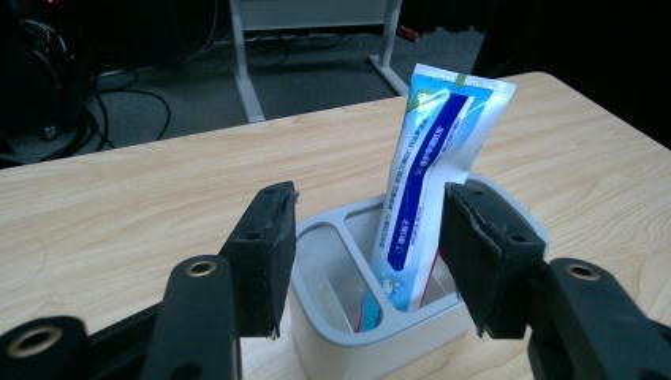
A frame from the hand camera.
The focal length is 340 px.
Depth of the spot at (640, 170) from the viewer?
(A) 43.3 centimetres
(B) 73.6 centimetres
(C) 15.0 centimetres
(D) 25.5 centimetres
(A)
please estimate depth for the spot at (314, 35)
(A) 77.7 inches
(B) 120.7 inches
(A)
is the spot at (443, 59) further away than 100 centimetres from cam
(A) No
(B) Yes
(B)
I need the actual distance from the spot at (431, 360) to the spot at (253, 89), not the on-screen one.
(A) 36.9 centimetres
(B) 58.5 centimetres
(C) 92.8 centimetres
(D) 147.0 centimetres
(D)
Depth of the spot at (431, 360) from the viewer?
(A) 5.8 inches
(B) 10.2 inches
(B)
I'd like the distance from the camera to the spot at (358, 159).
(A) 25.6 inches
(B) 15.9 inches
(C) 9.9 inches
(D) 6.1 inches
(B)
